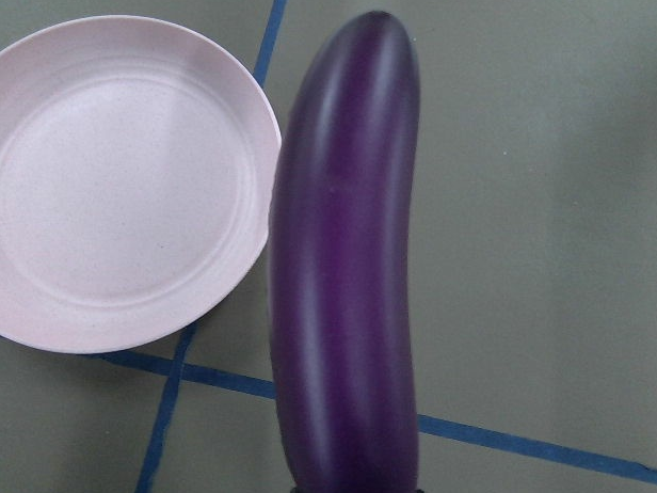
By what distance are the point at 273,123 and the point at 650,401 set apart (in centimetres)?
29.0

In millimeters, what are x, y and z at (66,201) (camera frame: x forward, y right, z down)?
(327, -173, -30)

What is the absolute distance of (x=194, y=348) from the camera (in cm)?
31.2

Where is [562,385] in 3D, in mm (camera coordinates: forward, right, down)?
(307, 145, 86)

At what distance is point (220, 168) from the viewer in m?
0.34

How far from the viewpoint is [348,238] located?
12.2 cm

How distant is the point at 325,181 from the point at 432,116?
0.842 ft

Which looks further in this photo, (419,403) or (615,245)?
(615,245)

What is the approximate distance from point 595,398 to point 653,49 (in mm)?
264

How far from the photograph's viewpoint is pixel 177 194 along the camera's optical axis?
33.2 cm

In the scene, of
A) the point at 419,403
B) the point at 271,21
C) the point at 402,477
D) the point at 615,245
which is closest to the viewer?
the point at 402,477

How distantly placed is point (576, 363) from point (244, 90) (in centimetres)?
27.3

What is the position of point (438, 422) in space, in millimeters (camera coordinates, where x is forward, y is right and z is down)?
(300, 67, 106)

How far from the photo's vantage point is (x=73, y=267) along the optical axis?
316mm

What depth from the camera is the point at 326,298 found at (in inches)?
4.67

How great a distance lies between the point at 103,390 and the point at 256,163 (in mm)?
173

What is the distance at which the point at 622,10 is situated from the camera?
1.262ft

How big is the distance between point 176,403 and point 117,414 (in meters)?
0.04

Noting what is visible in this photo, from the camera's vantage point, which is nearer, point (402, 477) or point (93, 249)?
point (402, 477)

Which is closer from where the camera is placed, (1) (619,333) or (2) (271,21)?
(1) (619,333)

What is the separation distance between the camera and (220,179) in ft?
1.09

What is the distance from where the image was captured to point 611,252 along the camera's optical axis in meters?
0.33

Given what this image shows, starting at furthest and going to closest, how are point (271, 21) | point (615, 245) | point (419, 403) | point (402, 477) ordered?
1. point (271, 21)
2. point (615, 245)
3. point (419, 403)
4. point (402, 477)
